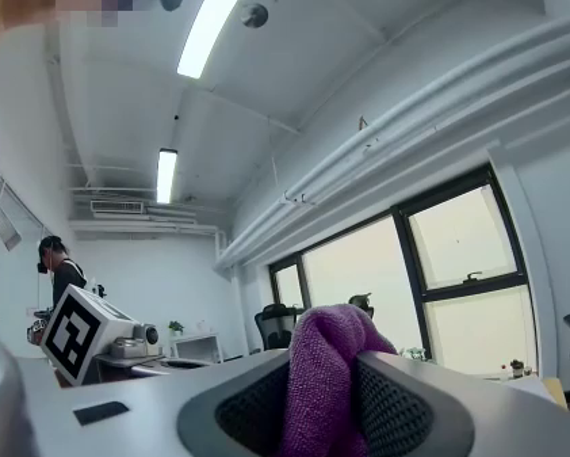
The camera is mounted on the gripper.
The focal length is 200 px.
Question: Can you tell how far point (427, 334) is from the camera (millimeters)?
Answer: Estimated at 1360 millimeters.

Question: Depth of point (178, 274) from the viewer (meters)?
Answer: 3.843 meters.

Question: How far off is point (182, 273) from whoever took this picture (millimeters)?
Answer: 3887 millimeters.

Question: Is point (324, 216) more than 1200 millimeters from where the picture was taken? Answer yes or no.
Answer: Yes

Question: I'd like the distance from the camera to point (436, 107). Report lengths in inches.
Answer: Estimated at 37.4 inches.

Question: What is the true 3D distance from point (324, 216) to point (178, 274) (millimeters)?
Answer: The distance is about 3147 millimeters.

